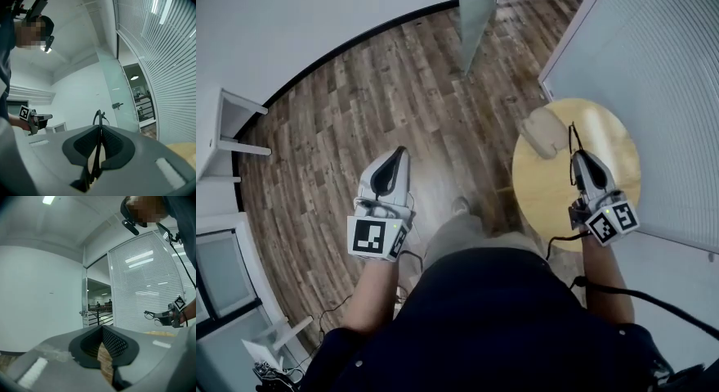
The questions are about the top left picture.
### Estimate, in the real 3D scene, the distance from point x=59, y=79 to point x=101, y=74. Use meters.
1.86

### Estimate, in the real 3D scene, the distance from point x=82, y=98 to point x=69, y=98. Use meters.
0.54

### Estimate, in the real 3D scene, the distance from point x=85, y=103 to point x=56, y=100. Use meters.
1.42

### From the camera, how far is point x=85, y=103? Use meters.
1.82

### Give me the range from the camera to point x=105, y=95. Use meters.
1.67

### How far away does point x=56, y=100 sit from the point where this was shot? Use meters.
2.20

